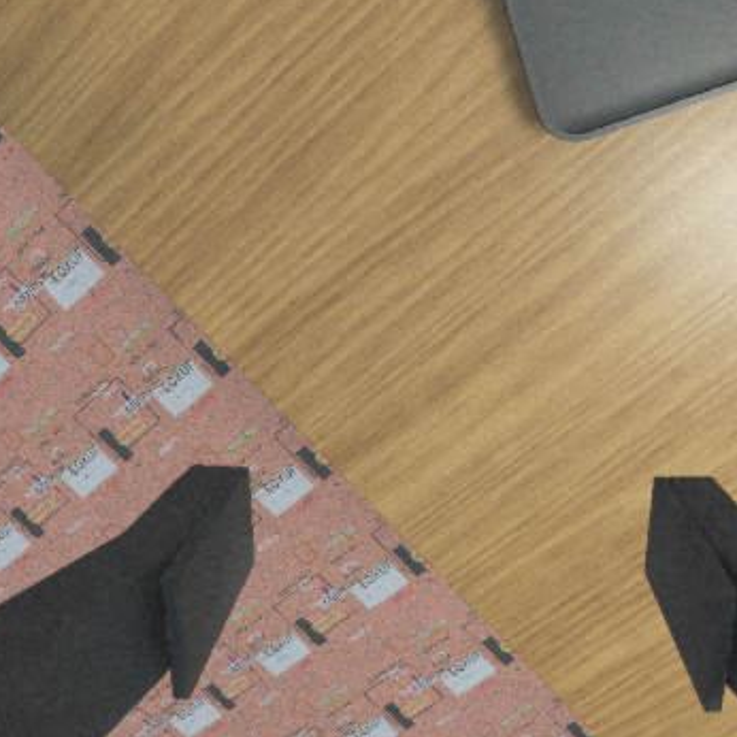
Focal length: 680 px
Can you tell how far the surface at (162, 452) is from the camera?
Around 153.0 centimeters
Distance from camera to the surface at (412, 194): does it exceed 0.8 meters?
Nope
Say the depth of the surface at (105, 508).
Around 160.4 centimeters
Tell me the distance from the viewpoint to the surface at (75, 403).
Around 152.3 centimeters
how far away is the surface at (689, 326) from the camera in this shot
Around 41.6 centimeters
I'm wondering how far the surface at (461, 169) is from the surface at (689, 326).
Around 17.8 centimeters
